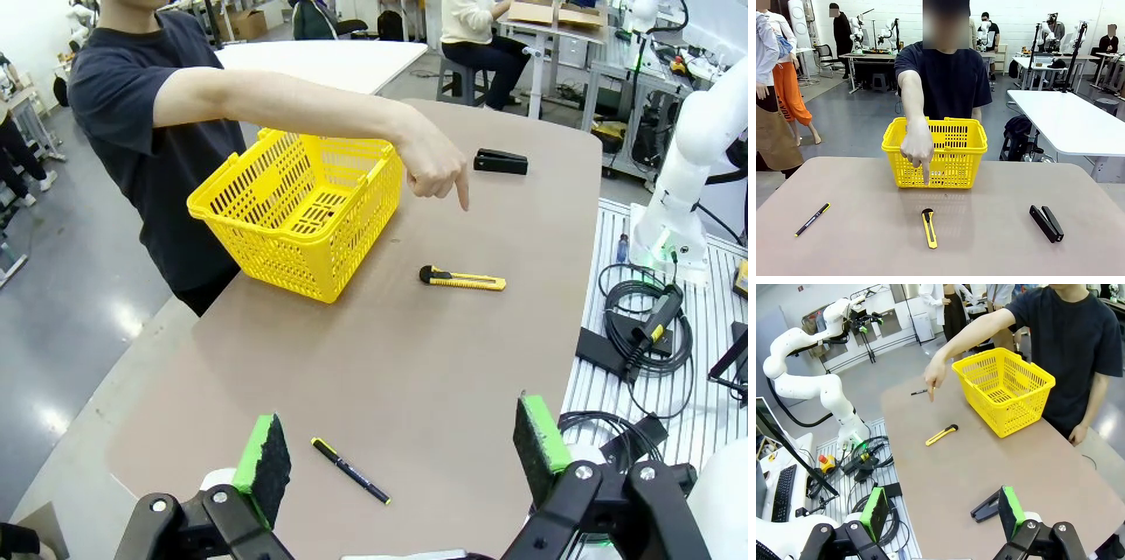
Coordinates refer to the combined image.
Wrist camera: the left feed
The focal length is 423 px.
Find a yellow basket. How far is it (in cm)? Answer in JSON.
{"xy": [317, 262], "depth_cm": 58.7}
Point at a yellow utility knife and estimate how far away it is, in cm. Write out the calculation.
Position in the image: (464, 278)
Edges: (419, 273), (504, 288)
Size in pixels = √((504 - 419)² + (288 - 273)²) = 86 px
Actual size ≈ 14.4 cm
Distance from the camera = focal length · actual size / size in pixels = 423 · 14.4 / 86 = 70.8 cm
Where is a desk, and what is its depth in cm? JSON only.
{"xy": [467, 373], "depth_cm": 58.9}
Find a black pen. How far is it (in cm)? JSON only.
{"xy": [348, 471], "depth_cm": 50.6}
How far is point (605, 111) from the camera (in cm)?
229.6
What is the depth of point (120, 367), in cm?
168.5
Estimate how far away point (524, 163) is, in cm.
85.7
